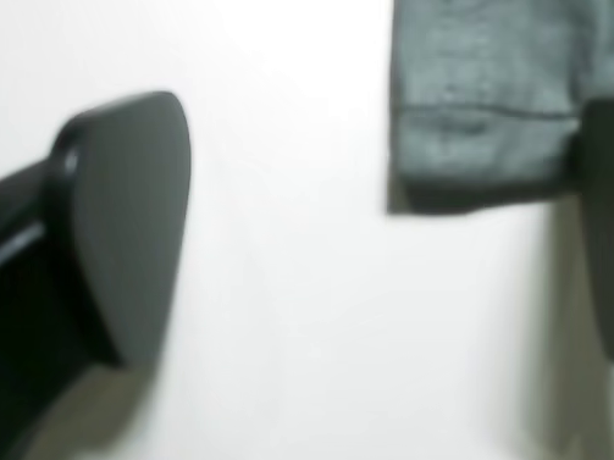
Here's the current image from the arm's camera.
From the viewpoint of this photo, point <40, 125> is 137 millimeters away.
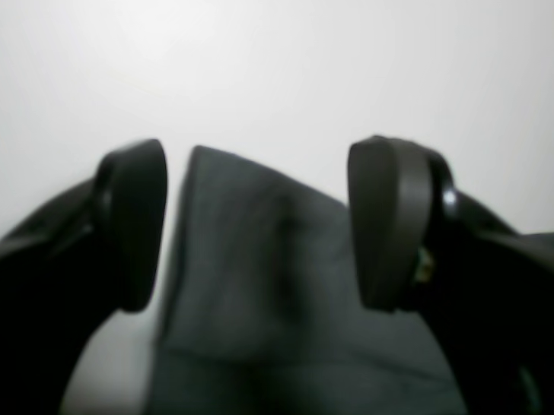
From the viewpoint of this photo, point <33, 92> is 129 millimeters away.
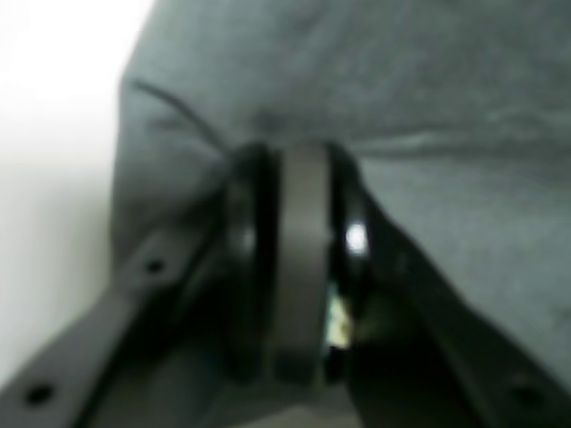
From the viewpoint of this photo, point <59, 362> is 69 millimeters away.
